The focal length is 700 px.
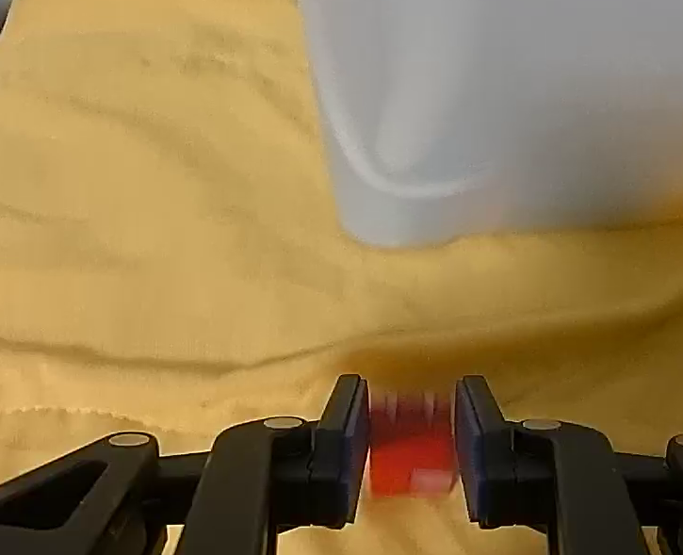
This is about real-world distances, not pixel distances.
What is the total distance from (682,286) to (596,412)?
0.054 meters

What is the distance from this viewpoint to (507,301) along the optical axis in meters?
0.215

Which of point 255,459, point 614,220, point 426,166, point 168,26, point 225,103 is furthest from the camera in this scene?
point 168,26

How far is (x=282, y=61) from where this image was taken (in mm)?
303

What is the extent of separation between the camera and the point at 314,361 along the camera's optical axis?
0.202 m

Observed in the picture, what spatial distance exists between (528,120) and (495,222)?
1.81 inches

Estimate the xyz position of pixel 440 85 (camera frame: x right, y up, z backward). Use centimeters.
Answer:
(2.6, 5.1, -18.1)

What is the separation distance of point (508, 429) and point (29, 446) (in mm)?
146

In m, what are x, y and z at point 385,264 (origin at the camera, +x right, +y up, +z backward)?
(0.014, 0.004, -0.229)

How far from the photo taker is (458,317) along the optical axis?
21.3cm

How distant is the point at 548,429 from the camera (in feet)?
0.339

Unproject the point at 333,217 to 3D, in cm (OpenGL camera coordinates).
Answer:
(-0.3, 2.1, -24.5)

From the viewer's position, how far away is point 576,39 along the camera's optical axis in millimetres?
167

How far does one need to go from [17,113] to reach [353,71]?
0.204 meters

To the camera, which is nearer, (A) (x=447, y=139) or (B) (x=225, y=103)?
(A) (x=447, y=139)

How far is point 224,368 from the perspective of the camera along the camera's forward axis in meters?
0.205

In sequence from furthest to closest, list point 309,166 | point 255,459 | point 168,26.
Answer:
point 168,26 → point 309,166 → point 255,459

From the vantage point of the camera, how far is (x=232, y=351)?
209 mm

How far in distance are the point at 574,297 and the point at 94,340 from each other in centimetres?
15.3

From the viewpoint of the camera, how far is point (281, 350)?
208 millimetres

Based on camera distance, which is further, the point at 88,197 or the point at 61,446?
the point at 88,197

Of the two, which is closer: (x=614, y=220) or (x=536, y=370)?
(x=536, y=370)

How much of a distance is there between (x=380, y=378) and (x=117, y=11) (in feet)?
0.876
